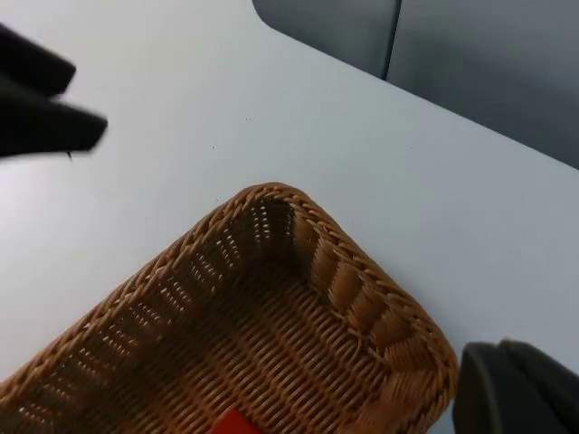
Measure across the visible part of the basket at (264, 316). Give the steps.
Real size ≈ 15.1 cm
Opposite edges: (228, 201), (228, 408)
Size in the image = 408 - 201 = 207 px
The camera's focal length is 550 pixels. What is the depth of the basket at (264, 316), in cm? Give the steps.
Distance from the camera = focal length · real size / size in the image = 550 · 15.1 / 207 = 40.1 cm
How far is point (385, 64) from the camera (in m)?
0.570
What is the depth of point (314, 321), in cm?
42.0
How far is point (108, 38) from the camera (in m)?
0.533
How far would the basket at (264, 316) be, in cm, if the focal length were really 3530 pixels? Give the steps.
Distance from the camera = focal length · real size / size in the image = 3530 · 15.1 / 207 = 257.5 cm
